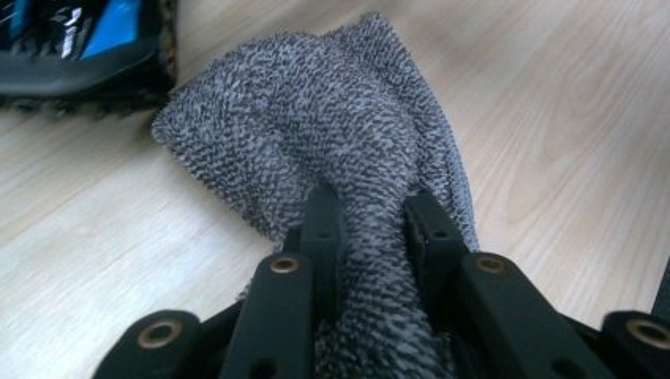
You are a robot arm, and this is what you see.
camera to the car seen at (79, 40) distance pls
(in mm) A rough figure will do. 102 mm.
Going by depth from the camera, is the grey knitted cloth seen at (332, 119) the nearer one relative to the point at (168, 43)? Yep.
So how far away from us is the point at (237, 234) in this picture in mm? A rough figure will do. 119 mm.
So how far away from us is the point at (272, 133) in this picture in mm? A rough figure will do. 95 mm.
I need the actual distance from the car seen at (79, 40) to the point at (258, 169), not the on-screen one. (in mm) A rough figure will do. 70 mm.
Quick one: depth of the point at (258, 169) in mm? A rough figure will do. 92 mm.
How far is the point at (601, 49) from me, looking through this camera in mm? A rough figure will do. 210 mm.
